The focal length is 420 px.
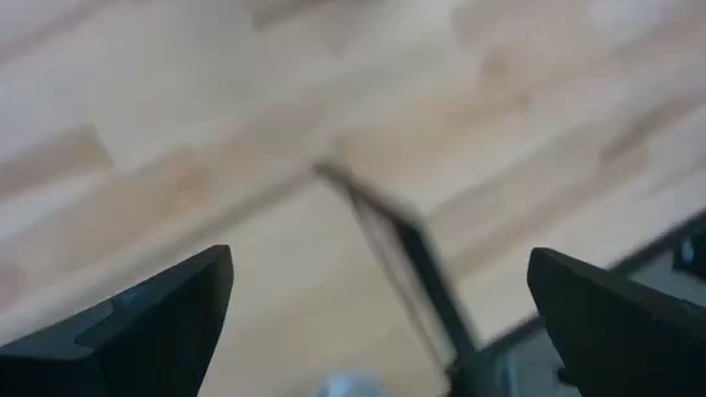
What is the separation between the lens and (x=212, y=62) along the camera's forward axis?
27.7 centimetres

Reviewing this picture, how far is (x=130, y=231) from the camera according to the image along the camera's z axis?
287 millimetres

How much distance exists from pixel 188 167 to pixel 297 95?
0.301 feet

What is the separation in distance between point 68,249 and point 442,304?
0.864 ft

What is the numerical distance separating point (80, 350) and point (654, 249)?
0.469 metres

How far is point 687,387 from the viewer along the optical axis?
0.066 m

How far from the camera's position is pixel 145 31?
26.4cm

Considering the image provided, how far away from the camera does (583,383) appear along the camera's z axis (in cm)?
8.9

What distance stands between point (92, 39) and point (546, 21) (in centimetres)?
32.9

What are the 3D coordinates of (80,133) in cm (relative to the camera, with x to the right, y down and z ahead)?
(-18.1, -4.3, 26.8)

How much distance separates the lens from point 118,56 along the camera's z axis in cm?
26.4

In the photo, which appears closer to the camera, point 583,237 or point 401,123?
point 401,123

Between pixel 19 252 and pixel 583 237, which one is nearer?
pixel 19 252

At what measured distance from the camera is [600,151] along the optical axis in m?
0.363

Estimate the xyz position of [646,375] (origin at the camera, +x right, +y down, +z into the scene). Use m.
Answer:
(0.051, 0.031, 0.073)

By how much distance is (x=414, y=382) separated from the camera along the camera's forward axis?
31.0cm

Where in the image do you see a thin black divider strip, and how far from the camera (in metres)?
[429,273], 0.143 metres
